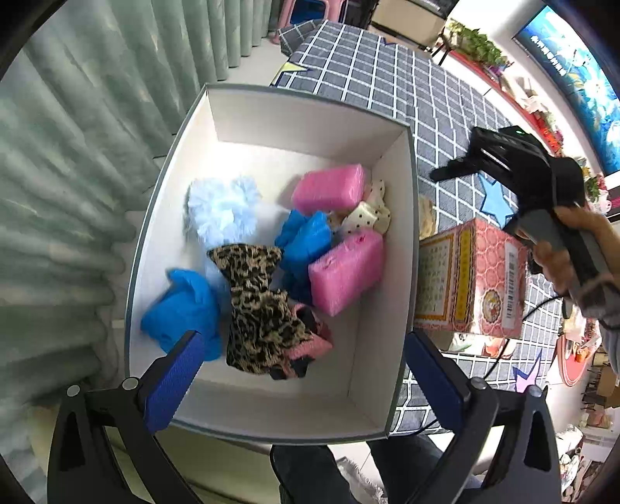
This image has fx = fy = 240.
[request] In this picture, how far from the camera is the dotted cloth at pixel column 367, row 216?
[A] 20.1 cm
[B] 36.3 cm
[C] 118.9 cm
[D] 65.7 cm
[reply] [A]
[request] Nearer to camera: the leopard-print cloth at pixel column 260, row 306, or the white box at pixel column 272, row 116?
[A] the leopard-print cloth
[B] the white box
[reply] [A]
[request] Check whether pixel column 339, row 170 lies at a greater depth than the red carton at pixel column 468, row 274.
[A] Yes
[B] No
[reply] [A]
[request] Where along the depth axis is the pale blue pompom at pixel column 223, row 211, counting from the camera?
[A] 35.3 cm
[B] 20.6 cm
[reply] [B]
